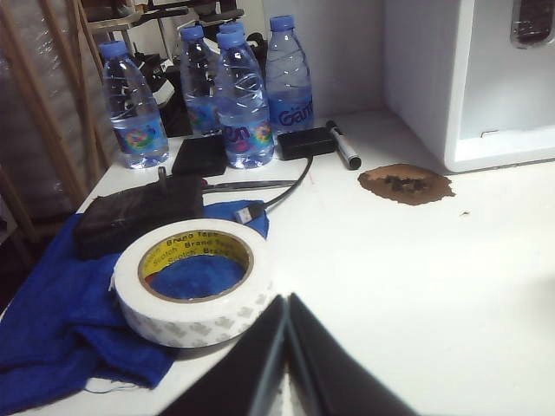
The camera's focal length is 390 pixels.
Question: From this vantage point, how far off is the blue cloth @ (52,316)? Reply in plain English.
Answer: Looking through the camera, the blue cloth @ (52,316) is about 12.1 inches away.

Question: Does pixel (120,198) fall at a range of less than 8 inches from the camera?
Answer: No.

Question: i need the depth for pixel (394,201)
Reply in plain English.
Answer: Looking through the camera, pixel (394,201) is about 16.3 inches away.

Question: What's the range from the camera to pixel (339,237)? Reply in plain English.
Answer: The camera sees pixel (339,237) at a depth of 14.8 inches.

Question: How far does the blue cloth @ (52,316) sit from pixel (339,237)? Reply in plain English.
Answer: The distance from pixel (339,237) to the blue cloth @ (52,316) is 9.8 inches.

Question: Please tell me the depth of pixel (194,269) as seen from the camera. Reply in plain English.
Answer: Pixel (194,269) appears at a camera distance of 12.7 inches.

Question: Distance between pixel (394,201) and pixel (474,211) please
Reply in plain English.
Answer: The estimated distance from pixel (474,211) to pixel (394,201) is 3.0 inches.

